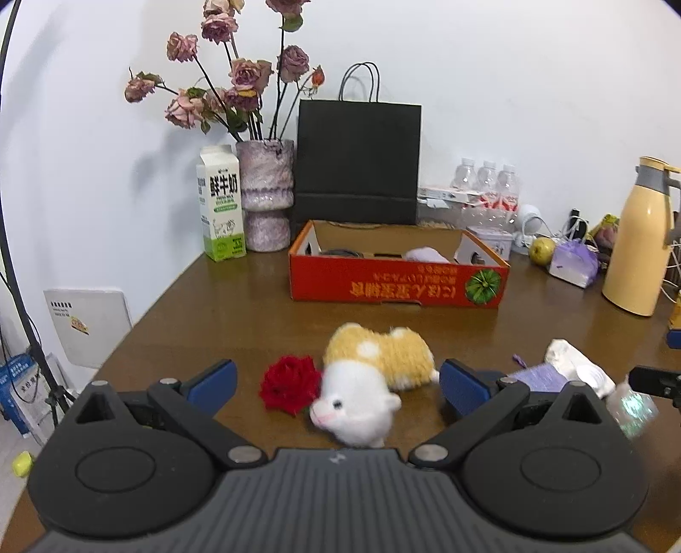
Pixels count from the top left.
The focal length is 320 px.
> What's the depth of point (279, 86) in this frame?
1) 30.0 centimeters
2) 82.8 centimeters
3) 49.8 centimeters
3
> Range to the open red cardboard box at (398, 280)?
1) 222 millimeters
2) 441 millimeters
2
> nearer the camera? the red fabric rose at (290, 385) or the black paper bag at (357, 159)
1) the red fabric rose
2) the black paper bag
1
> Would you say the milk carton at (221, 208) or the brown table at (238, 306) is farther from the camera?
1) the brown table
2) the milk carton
2
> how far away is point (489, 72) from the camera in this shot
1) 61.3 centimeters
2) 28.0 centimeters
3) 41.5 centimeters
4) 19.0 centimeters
1
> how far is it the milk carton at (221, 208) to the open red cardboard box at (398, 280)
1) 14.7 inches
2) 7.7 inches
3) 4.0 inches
1
